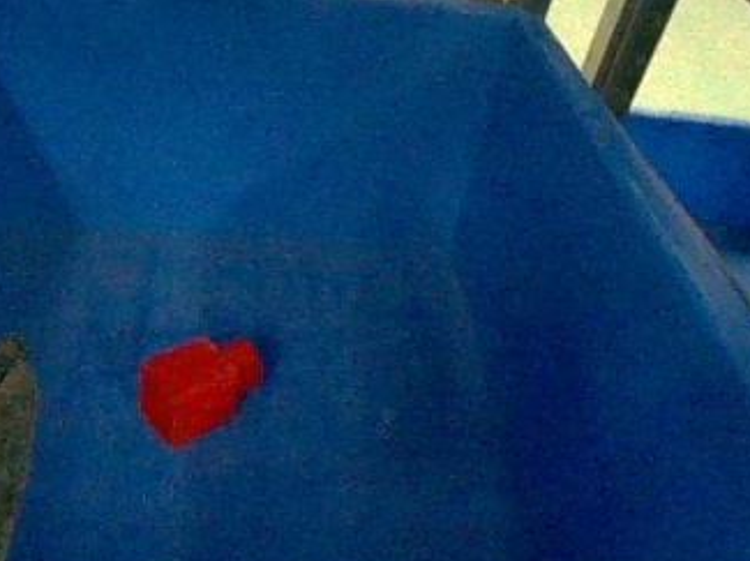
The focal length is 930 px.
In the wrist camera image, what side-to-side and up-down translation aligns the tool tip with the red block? Left: 7.9 centimetres, down: 24.4 centimetres.
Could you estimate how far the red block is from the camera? 43.7 centimetres.
